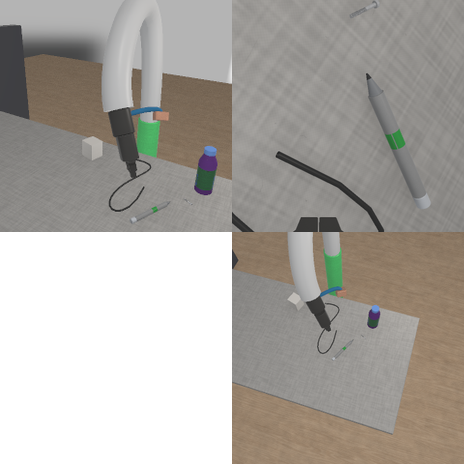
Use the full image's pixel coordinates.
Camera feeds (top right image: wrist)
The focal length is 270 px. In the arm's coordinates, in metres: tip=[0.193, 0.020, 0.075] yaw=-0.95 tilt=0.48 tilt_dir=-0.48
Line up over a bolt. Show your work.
Bolt: pixel (366, 8)
Spot straight below the gripper: (291, 198)
Gap right in the image ~ 0.056 m
Gap up in the image ~ 0.135 m
Image right, in the arm's axes = (cos(yaw), sin(yaw)) = (cos(-0.95), sin(-0.95)) = (0.582, -0.813)
Image up, in the arm's axes = (-sin(yaw), cos(yaw)) = (0.813, 0.582)
Move = gap right * image right + gap up * image up = 0.056 * (0.582, -0.813) + 0.135 * (0.813, 0.582) = (0.142, 0.033) m
New position = tip + move = (0.193, 0.020) + (0.142, 0.033) = (0.335, 0.053) m
Distance to move = sqrt(0.142**2 + 0.033**2) = 0.146 m
Lined up before moving (within 0.02 m)? 0.146 >= 0.02, so no
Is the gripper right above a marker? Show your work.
Marker: pixel (397, 143)
Spot straight below the gripper: (291, 198)
Gap right in the image ~ 0.082 m
Gap up in the image ~ 0.034 m
Image right, in the arm's axes = (cos(yaw), sin(yaw)) = (cos(-0.95), sin(-0.95)) = (0.582, -0.813)
Image up, in the arm's axes = (-sin(yaw), cos(yaw)) = (0.813, 0.582)
Move = gap right * image right + gap up * image up = 0.082 * (0.582, -0.813) + 0.034 * (0.813, 0.582) = (0.075, -0.047) m
New position = tip + move = (0.193, 0.020) + (0.075, -0.047) = (0.268, -0.027) m
Distance to move = sqrt(0.075**2 + (-0.047)**2) = 0.089 m
Lined up (within 0.02 m)? 0.089 >= 0.02, so no
